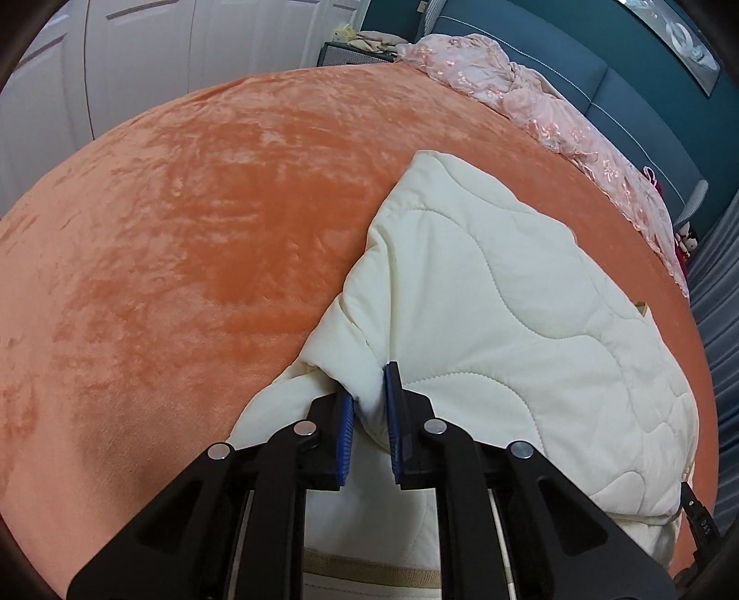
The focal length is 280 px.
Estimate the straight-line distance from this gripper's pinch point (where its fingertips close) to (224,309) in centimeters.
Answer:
8.2

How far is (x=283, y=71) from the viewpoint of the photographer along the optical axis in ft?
1.33

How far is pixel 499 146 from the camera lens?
0.48m

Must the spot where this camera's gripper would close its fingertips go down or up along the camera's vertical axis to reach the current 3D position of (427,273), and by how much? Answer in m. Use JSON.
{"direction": "up", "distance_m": 0.050}

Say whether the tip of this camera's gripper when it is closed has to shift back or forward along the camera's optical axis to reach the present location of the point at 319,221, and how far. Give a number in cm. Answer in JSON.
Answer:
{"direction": "forward", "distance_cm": 6.3}

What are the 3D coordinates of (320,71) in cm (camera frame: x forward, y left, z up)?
(46.0, 10.4, 49.0)

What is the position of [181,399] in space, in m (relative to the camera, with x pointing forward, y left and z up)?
(0.105, 0.086, -0.046)

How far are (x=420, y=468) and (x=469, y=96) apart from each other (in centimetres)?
113.5

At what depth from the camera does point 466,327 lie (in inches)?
5.79

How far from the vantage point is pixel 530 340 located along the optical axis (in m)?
0.15

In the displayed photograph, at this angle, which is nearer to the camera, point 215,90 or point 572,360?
point 572,360

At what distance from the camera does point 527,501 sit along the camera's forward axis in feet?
0.14

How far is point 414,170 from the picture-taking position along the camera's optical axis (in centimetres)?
20.7

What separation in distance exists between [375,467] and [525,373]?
0.319 feet

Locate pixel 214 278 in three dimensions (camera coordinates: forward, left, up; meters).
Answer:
(0.144, 0.087, 0.012)

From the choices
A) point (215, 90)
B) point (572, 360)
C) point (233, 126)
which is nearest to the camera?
point (572, 360)

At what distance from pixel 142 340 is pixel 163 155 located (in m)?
0.19

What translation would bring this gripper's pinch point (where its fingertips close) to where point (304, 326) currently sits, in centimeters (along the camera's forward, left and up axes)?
(1.7, 3.4, 2.1)

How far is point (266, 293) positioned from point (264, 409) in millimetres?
68

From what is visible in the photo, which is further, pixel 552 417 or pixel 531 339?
pixel 531 339

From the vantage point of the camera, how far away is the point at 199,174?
0.610ft

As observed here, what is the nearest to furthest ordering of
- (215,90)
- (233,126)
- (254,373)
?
(254,373), (233,126), (215,90)

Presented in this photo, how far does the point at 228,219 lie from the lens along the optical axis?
170 millimetres

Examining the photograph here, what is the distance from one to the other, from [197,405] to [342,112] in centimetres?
38.0

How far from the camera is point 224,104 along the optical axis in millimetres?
267

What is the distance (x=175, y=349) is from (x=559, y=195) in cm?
61.5
